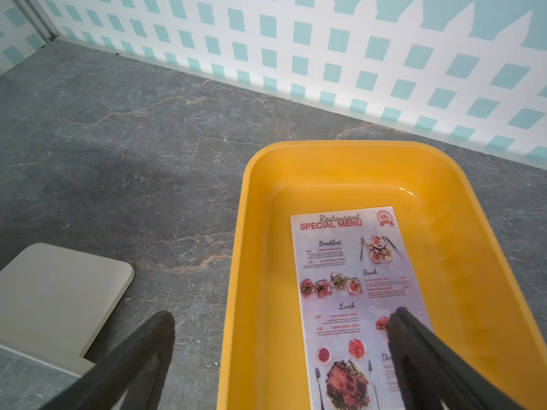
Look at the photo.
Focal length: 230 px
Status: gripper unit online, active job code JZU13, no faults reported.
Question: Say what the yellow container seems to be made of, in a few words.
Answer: Smooth plastic

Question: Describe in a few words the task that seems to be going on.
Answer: Handling a menu in a tray

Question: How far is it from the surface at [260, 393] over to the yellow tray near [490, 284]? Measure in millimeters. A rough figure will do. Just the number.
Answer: 244

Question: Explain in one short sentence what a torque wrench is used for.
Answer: A torque wrench tightens bolts to a set torque.

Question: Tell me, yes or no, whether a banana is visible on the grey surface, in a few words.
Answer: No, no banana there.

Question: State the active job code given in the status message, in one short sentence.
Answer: The active job code is JZU13.

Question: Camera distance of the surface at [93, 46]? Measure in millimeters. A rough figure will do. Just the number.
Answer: 564

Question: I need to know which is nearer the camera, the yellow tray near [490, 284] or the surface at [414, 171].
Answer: yellow tray near [490, 284]

